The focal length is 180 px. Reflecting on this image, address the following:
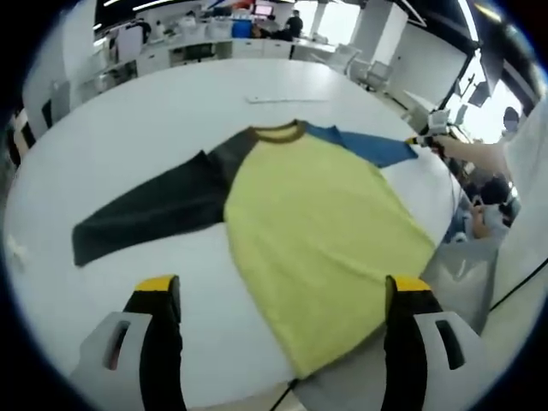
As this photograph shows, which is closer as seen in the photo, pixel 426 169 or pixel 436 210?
pixel 436 210

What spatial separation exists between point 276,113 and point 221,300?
440mm

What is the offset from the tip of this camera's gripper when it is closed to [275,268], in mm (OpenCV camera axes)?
(-5, 37, 100)

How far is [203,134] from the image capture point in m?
0.348

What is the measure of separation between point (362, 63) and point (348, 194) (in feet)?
11.826

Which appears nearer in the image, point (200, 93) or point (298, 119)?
point (298, 119)

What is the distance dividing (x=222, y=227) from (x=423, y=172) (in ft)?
1.962

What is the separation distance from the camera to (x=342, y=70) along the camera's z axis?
1923mm

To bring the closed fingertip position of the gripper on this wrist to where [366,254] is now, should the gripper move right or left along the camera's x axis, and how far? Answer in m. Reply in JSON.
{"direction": "right", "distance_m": 0.139}

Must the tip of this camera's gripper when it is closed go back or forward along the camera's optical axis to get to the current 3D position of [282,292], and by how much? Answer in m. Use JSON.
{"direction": "forward", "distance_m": 0.083}

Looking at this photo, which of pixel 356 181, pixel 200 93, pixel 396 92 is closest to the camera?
pixel 356 181

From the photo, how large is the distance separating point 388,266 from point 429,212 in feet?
0.779

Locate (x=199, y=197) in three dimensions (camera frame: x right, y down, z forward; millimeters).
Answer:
(-124, -5, 258)

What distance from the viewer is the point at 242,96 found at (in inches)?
18.81

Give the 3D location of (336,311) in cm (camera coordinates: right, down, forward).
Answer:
(7.4, 14.8, 20.2)

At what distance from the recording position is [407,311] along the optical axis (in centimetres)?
6.0

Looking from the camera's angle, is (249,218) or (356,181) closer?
(249,218)

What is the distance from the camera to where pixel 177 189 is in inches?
10.07

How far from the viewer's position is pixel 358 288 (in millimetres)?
224

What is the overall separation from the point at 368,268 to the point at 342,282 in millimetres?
55

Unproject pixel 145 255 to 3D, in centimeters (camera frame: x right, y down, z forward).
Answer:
(-18.9, 7.7, 19.4)

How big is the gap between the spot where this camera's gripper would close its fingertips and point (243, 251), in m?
0.116

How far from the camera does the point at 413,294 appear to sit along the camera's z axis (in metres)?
0.069

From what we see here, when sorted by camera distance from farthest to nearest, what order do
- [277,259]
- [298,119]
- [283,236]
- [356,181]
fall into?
[298,119] > [356,181] > [283,236] > [277,259]

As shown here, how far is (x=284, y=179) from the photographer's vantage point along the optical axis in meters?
0.312

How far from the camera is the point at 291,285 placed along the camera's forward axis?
0.214 metres

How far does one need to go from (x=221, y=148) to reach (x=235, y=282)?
0.241 meters
